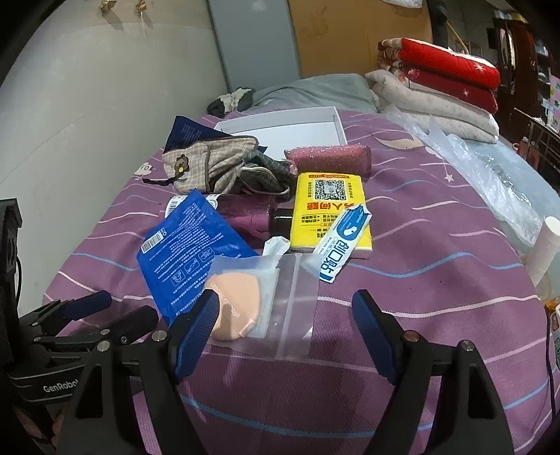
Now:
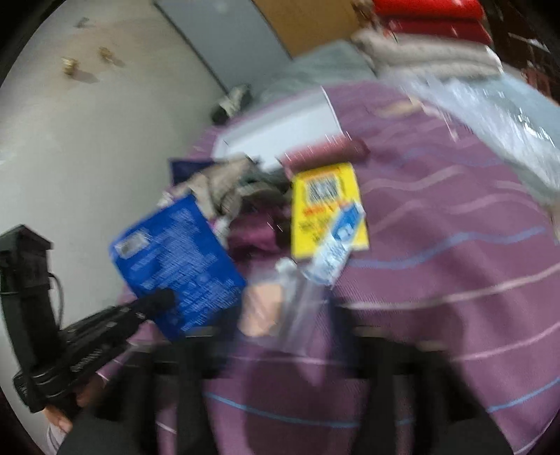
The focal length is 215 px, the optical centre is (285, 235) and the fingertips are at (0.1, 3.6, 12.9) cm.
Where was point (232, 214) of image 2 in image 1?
[223, 192]
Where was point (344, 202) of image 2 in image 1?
[350, 205]
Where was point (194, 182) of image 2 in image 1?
[191, 150]
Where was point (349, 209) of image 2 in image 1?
[356, 210]
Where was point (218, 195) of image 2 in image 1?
[214, 168]
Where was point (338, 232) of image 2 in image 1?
[344, 229]
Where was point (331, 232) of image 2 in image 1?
[336, 228]
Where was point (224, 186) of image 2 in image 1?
[224, 161]
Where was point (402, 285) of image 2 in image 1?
[404, 293]
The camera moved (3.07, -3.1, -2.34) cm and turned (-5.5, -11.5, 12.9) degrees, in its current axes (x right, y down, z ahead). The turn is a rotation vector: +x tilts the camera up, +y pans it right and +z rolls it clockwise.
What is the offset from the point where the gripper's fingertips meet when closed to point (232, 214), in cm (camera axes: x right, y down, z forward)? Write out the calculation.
Match in image 1: (223, 192)
Lens distortion: small
Without the rotation = (223, 192) rotated by (5.5, 11.5, -12.9) degrees = (257, 182)
Disparity in y = 182 - 214 = -32 px
Pixels from centre = 182 - 235 = -53 px
Depth = (focal length * move down - pixels from centre * move ahead) / disparity = (215 * (-3.1) - (-53) * (-2.34)) / (-32) = (-666.5 - 124.02) / (-32) = -790.52 / (-32) = 24.7 cm
Right of the camera = (x - centre x) * depth / focal length = (232 - 285) * 24.7 / 215 = -6.1 cm
Down from the camera = (y - centre y) * depth / focal length = (214 - 235) * 24.7 / 215 = -2.4 cm
From the fingertips = (right, down, depth) - fingertips = (-6.1, -2.4, 24.7) - (0.1, 3.6, 12.9) = (-6.2, -6.0, 11.8) cm
Between the fingers? no
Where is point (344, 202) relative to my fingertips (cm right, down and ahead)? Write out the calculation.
Match in image 1: (350, 205)
Lens distortion: small
Without the rotation = (350, 205) rotated by (5.5, 11.5, -12.9) degrees = (391, 160)
Disparity in x = 391 - 344 = 47 px
Pixels from centre = 391 - 285 = 106 px
Depth = (focal length * move right - pixels from centre * move ahead) / disparity = (215 * 3.07 - 106 * (-2.34)) / 47 = (660.05 - (-248.04)) / 47 = 908.09 / 47 = 19.3 cm
Right of the camera ~ 5.5 cm
Down from the camera ~ -3.0 cm
From the fingertips = (right, down, depth) - fingertips = (5.5, -3.0, 19.3) - (0.1, 3.6, 12.9) = (5.4, -6.6, 6.4) cm
Between the fingers? no
